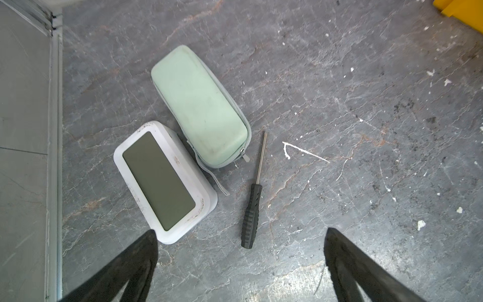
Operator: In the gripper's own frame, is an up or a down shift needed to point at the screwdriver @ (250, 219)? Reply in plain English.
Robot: In gripper coordinates, pointing straight at the screwdriver @ (250, 219) requires the gripper to move down.
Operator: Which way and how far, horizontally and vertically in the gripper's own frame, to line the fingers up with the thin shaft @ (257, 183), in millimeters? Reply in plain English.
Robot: In the gripper frame, pointing the fingers straight at the thin shaft @ (257, 183) calls for a shift of 25 mm to the right and 65 mm down.
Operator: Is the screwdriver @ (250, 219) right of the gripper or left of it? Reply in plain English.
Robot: Horizontally, the screwdriver @ (250, 219) is offset from the gripper to the right.
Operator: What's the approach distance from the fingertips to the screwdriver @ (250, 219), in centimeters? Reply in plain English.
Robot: The along-axis distance from the fingertips to the screwdriver @ (250, 219) works out to 8.9 cm.
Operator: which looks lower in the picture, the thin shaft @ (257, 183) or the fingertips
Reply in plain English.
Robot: The fingertips are lower in the picture.
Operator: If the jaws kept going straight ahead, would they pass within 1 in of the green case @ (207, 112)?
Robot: No.
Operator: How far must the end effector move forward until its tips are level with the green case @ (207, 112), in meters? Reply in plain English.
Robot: Along where the gripper points, the separation between its tips and the green case @ (207, 112) is 0.158 m.
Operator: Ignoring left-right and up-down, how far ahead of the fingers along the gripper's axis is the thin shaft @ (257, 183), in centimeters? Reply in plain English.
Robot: The along-axis distance from the fingertips to the thin shaft @ (257, 183) works out to 12.7 cm.
